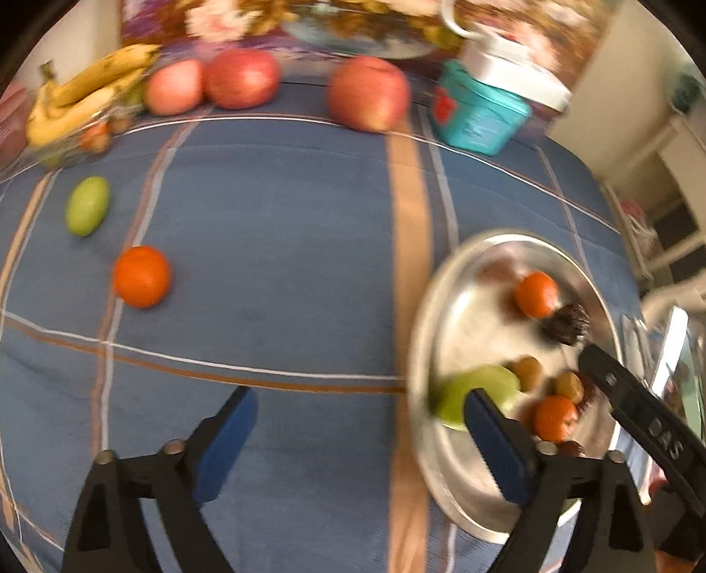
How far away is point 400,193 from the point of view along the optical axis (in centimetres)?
20.3

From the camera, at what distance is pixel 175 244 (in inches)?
6.36

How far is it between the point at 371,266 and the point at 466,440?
131 mm

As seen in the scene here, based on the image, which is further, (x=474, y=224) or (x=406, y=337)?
(x=474, y=224)

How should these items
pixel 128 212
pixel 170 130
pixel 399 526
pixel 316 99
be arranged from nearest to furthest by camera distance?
1. pixel 399 526
2. pixel 128 212
3. pixel 170 130
4. pixel 316 99

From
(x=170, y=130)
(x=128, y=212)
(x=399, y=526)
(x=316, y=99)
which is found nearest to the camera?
(x=399, y=526)

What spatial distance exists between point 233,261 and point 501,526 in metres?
0.243

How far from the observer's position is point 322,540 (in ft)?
0.365

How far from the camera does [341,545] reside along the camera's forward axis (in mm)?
111

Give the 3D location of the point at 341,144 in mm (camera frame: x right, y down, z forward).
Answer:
(-10, -122, 217)

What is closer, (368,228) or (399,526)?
(399,526)

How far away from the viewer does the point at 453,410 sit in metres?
0.133

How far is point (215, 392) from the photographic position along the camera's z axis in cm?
13.5

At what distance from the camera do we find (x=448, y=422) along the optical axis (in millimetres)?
133

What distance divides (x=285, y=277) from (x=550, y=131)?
0.506m

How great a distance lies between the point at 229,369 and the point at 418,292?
0.126 m

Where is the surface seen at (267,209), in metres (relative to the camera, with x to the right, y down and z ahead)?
(-0.059, -0.054, 0.181)

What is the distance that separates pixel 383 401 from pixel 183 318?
0.131 metres

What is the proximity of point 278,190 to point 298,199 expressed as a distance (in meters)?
0.017

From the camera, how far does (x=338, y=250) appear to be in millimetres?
179

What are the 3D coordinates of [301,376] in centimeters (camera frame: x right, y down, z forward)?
(-2.9, 5.0, 14.8)

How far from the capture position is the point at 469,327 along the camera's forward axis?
0.586 feet

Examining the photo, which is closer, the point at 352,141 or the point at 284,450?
the point at 284,450
